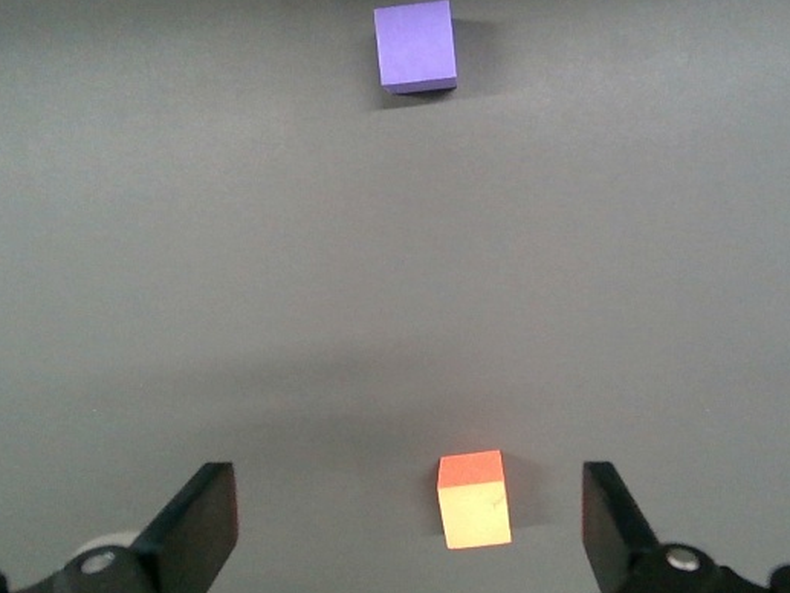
Is the width of the orange block located at [474, 500] shorter than 8.2 cm? -> Yes
in the photo, does the orange block located at [474, 500] have to go down or up to get to the purple block located at [414, 45]? -> up
